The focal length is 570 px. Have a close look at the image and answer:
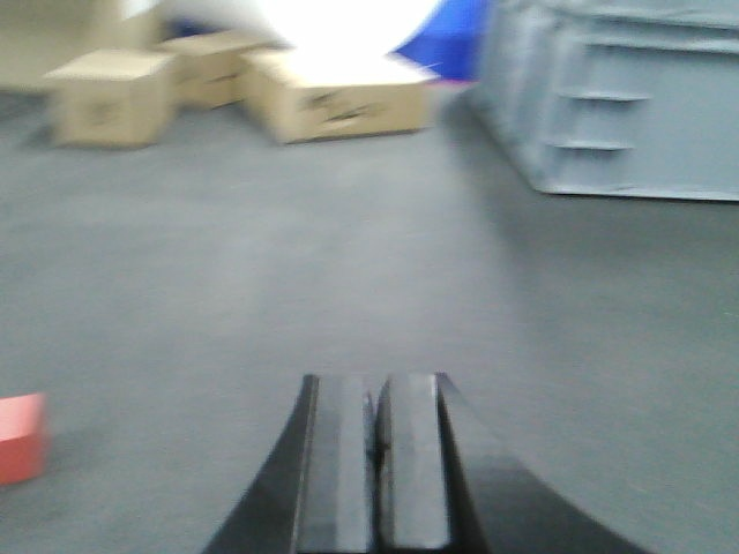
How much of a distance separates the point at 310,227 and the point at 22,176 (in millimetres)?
365

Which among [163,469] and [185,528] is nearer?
[185,528]

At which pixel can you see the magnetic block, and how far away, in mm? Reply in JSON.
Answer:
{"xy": [20, 435], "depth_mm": 315}

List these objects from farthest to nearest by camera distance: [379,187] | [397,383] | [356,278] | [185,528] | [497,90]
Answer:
[497,90], [379,187], [356,278], [185,528], [397,383]

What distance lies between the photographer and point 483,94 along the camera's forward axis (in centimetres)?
109.3

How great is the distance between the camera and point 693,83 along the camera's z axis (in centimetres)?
66.6

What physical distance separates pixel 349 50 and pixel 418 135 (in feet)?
0.950

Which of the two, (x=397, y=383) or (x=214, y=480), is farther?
(x=214, y=480)

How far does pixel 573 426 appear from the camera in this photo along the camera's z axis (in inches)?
15.42

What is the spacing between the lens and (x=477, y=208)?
0.696 metres

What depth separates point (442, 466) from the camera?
3.29 inches

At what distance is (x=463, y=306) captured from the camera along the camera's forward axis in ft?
1.678

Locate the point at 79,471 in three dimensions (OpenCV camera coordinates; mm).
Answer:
(-170, 126, 336)

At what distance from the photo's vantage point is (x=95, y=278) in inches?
20.23

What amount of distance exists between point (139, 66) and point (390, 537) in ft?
2.827

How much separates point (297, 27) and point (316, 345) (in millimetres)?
750

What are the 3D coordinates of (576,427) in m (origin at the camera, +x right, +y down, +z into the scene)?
(0.141, 0.117, 0.392)

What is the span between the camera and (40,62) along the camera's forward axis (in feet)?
3.117
